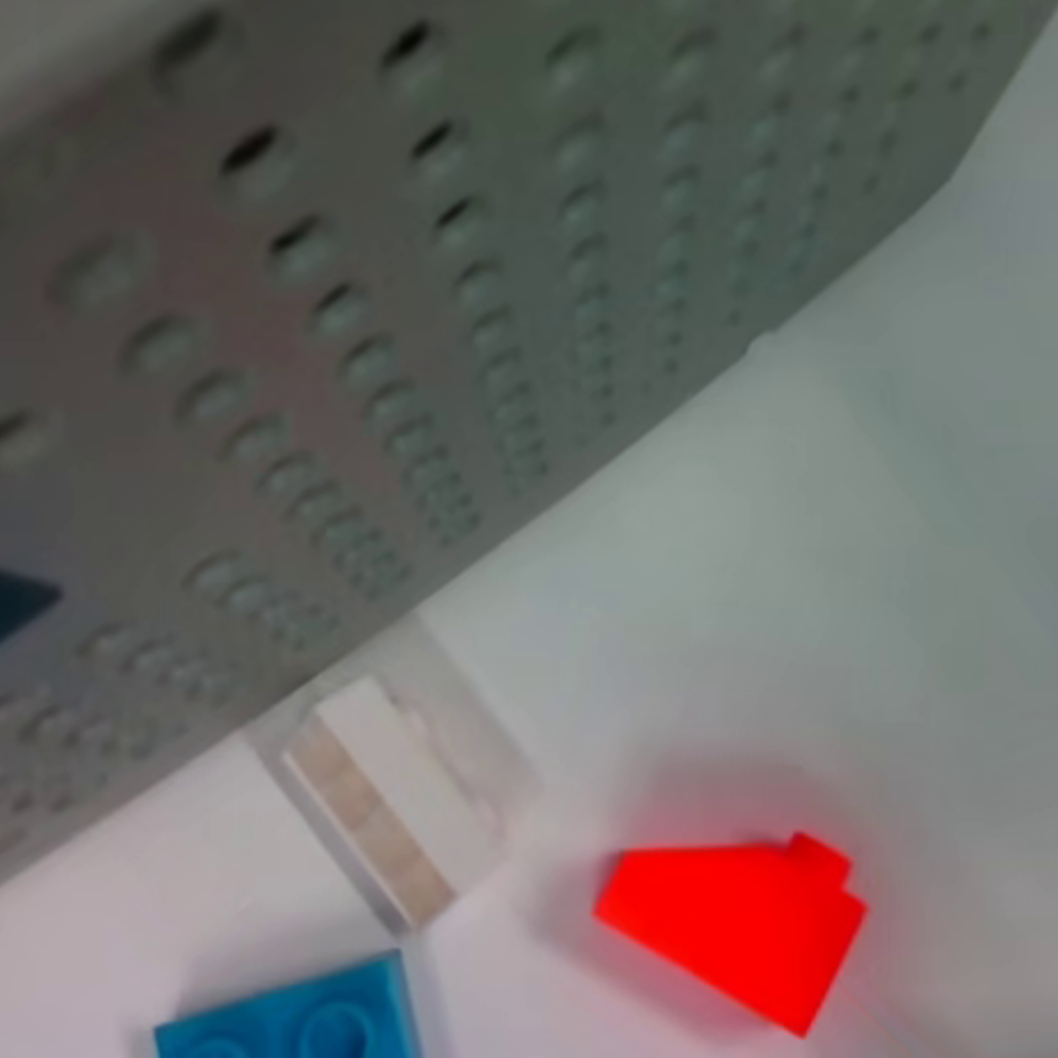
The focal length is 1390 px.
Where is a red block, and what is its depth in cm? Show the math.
Pixel: (762, 919)
Opposite edges: (646, 850), (843, 957)
Span in pixels = √((843 - 646)² + (957 - 850)²) = 224 px
Real span ≈ 2.8 cm
Distance from the camera = focal length · real span / span in pixels = 1390 · 2.8 / 224 = 17.4 cm
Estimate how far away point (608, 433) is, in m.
0.176
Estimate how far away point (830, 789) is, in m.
0.196
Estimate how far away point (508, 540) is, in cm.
20.1
